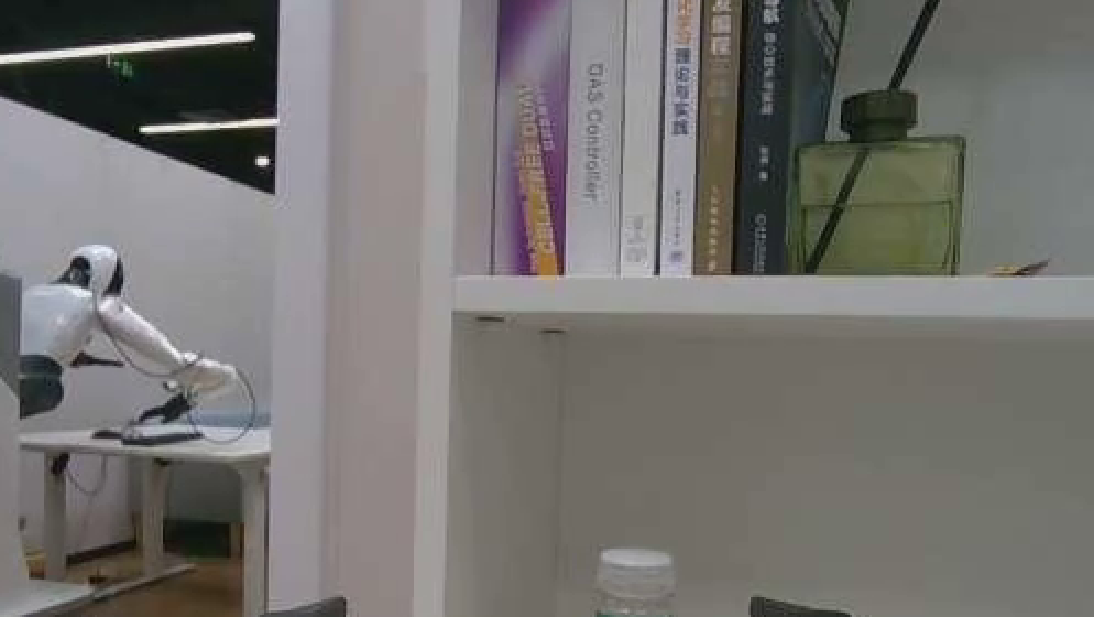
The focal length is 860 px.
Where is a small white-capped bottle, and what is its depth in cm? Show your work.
Position in the image: (632, 613)
Edge pixels: (597, 610), (672, 610)
Apparent size = 672 - 597 = 75 px
True size: about 3.8 cm
Depth = focal length * true size / apparent size = 860 * 3.8 / 75 = 43.6 cm
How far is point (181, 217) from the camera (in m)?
4.76
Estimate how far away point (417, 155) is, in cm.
69.9
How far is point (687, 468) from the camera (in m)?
0.64
